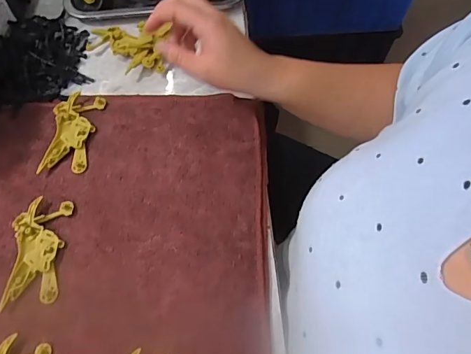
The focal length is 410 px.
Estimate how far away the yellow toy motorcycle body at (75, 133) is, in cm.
47.3
